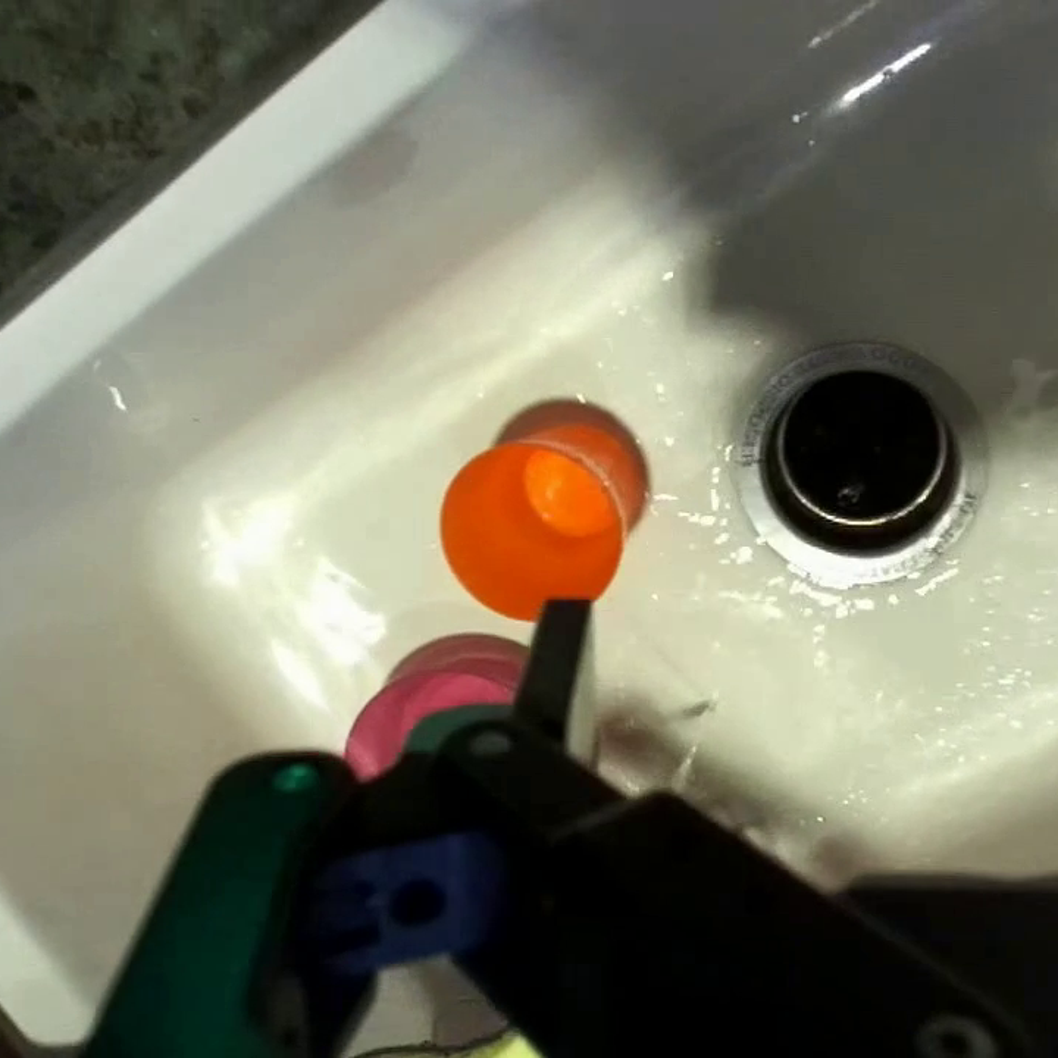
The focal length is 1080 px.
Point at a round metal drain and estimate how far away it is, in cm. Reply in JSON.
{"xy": [857, 460], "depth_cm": 50.0}
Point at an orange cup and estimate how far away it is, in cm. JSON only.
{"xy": [544, 501], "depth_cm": 44.4}
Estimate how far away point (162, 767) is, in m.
0.509
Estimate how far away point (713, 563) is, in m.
0.522
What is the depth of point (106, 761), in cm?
48.8
